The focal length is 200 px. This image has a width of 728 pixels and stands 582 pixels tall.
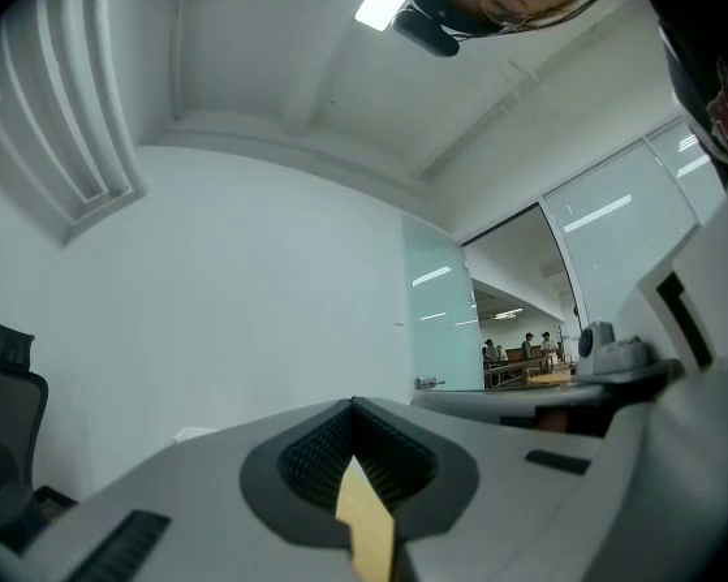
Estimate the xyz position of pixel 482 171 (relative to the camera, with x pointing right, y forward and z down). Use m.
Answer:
(1.331, 1.860, -1.346)

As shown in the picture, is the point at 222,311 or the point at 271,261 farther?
the point at 271,261

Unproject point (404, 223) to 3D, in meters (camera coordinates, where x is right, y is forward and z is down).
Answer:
(0.348, 1.638, -0.582)

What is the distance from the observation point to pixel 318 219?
1.288 meters

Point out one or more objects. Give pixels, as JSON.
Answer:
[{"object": "rectangular ceiling light", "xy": [380, 0]}]

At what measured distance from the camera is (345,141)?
1.869m

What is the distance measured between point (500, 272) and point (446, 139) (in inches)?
92.05

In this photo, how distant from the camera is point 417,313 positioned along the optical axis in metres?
1.468

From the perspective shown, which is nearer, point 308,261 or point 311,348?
point 311,348

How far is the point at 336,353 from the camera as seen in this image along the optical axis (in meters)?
1.088

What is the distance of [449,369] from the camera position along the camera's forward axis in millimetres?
1467

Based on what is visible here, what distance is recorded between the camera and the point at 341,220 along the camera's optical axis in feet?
4.567

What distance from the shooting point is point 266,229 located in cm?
107.7

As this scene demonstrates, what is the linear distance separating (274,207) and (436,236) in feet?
4.786

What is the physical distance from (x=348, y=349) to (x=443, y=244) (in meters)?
1.401

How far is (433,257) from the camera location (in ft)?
5.673

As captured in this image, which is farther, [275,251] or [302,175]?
[302,175]

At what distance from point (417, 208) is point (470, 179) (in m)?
0.728
